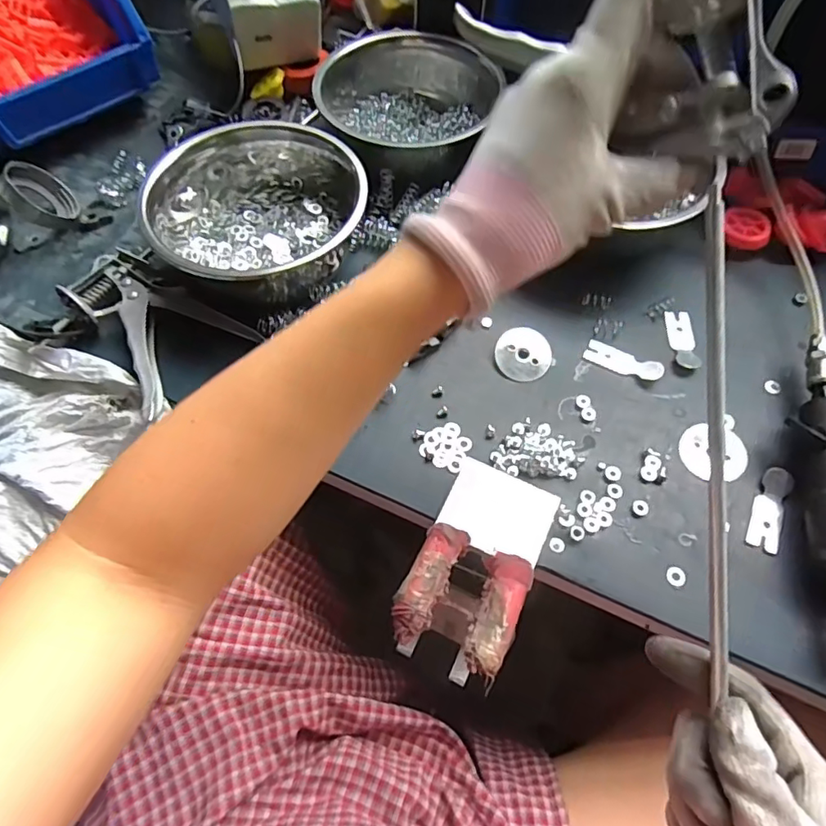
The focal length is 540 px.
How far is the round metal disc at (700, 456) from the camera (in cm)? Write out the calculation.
Endpoints: (678, 452), (747, 452)
Physical span ≈ 5.4 cm
Span in the image = 747 - 678 = 69 px
Distance = focal length · physical span / span in the image = 540 · 5.4 / 69 = 42.3 cm
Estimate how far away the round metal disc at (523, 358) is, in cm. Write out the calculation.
Endpoints: (493, 354), (552, 354)
Physical span ≈ 5.0 cm
Span in the image = 552 - 493 = 59 px
Distance = focal length · physical span / span in the image = 540 · 5.0 / 59 = 45.8 cm
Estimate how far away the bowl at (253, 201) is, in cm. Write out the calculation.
Endpoints: (138, 209), (365, 209)
Physical span ≈ 19.3 cm
Span in the image = 365 - 138 = 227 px
Distance = focal length · physical span / span in the image = 540 · 19.3 / 227 = 45.9 cm
